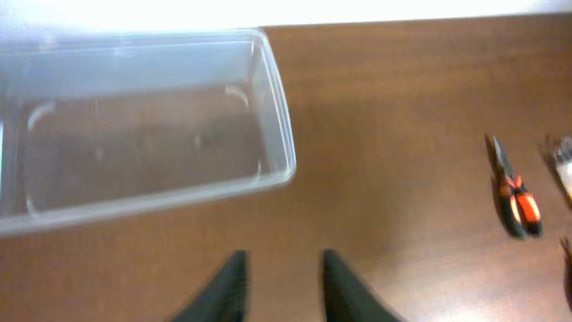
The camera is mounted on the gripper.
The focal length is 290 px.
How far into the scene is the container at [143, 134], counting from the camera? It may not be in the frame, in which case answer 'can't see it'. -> About 37.9 cm
